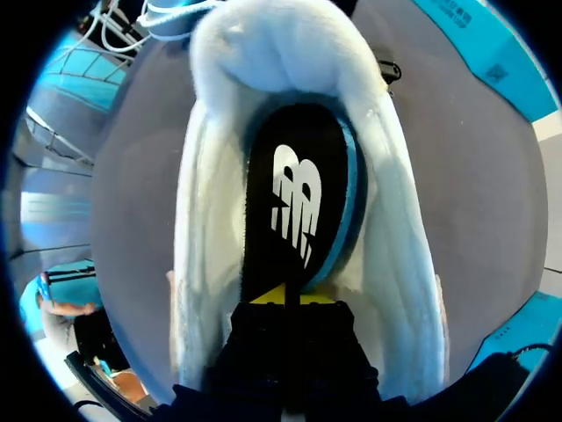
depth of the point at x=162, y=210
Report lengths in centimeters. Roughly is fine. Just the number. 15
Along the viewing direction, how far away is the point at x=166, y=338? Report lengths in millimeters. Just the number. 151
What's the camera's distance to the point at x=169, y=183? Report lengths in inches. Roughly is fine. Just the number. 6
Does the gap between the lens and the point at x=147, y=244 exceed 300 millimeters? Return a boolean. False
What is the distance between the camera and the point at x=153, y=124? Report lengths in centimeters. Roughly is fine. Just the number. 15
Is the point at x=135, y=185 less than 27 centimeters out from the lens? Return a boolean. True
